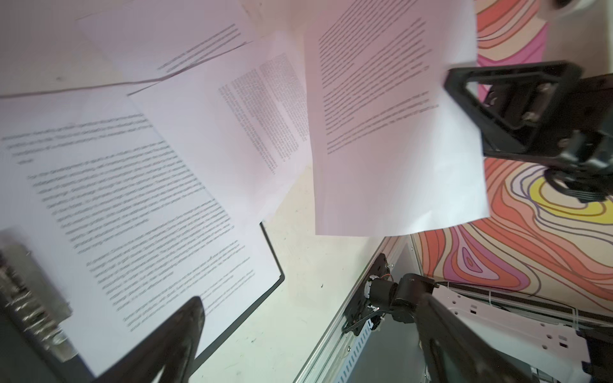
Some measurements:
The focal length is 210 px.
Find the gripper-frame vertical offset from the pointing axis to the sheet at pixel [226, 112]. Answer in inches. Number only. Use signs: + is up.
1.6
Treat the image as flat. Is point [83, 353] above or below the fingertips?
below
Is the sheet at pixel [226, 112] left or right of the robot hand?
left
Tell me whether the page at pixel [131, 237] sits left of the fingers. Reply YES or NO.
YES
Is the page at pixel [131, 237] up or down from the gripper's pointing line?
down
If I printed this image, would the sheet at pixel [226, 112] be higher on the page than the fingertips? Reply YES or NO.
YES
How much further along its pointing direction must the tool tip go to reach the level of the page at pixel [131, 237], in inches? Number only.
4.8
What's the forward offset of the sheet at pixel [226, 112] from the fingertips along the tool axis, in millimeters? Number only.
263
